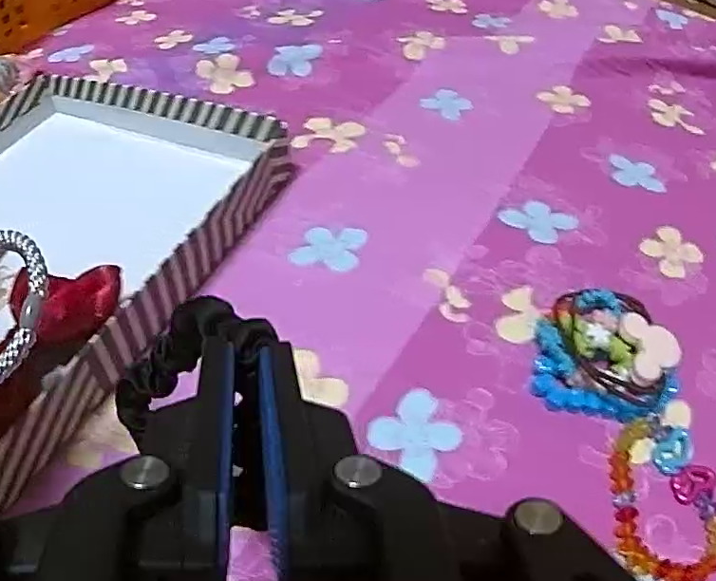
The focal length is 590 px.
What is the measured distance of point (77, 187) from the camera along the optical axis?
34.5cm

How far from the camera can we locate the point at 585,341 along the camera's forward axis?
0.819 feet

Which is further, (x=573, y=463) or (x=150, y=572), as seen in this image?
(x=573, y=463)

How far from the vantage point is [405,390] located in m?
0.256

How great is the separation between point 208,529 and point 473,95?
1.306 feet

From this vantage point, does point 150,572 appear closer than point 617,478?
Yes

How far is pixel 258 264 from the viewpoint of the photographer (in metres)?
0.304

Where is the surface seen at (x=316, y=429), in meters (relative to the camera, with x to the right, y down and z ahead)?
(-0.006, 0.023, 0.093)

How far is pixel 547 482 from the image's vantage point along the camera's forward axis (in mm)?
226

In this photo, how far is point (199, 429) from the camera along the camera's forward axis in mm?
89

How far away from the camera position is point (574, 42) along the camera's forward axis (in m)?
0.447

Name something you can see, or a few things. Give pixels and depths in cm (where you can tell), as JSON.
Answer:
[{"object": "pink flowered bedspread", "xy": [595, 90], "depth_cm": 42.1}, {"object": "bead chain", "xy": [667, 517]}, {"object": "black scrunchie", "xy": [168, 365]}]

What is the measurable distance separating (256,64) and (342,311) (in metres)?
0.247

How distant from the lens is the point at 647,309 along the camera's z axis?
0.282 metres

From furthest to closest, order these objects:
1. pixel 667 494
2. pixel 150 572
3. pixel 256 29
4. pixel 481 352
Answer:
pixel 256 29
pixel 481 352
pixel 667 494
pixel 150 572

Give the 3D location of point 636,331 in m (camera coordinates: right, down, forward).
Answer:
(0.132, 0.023, 0.251)

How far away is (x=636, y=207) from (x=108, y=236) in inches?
12.66

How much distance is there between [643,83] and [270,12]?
0.362 m
